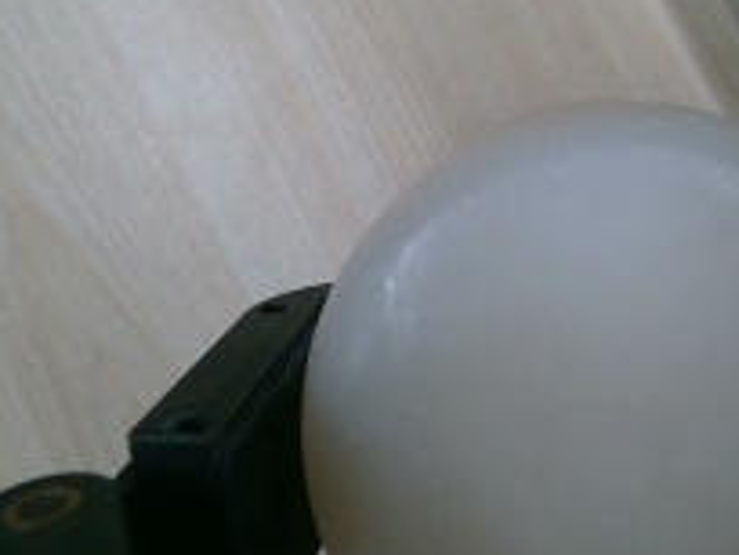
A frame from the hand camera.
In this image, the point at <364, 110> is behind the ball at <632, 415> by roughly 0.101 m.
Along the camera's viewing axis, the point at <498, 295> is 0.068 m out.
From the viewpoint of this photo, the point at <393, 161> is 0.167 m away.
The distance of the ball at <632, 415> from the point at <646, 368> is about 0.004 m.
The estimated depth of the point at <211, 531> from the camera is 0.071 m.
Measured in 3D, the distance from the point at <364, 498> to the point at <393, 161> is 0.102 m.
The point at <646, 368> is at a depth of 0.065 m.
